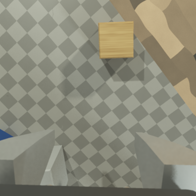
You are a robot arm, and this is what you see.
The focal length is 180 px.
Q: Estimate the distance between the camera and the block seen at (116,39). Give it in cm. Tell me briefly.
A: Around 19.1 centimeters.
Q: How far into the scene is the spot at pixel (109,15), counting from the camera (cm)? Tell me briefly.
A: Roughly 21.9 centimeters from the viewpoint.
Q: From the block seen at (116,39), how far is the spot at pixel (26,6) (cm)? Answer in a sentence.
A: They're about 12.1 centimeters apart.
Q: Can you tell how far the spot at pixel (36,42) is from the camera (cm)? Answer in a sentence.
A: The spot at pixel (36,42) sits about 23.1 centimeters away.
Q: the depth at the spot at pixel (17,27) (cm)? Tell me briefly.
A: Approximately 22.7 centimeters.
